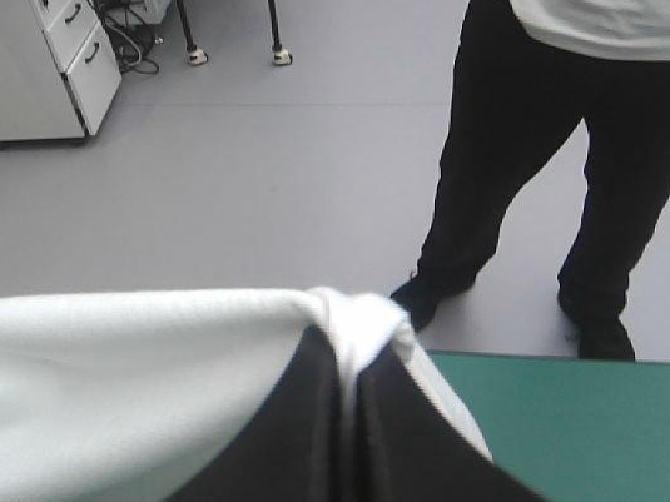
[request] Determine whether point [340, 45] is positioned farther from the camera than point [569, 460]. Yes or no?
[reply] yes
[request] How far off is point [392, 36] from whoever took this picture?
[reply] I'd estimate 2.55m.
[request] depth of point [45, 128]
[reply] Close to 2.08m.
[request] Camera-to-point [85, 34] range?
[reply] Point [85, 34] sits about 2.08m away.
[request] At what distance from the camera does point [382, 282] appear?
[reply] Maybe 1.59m.
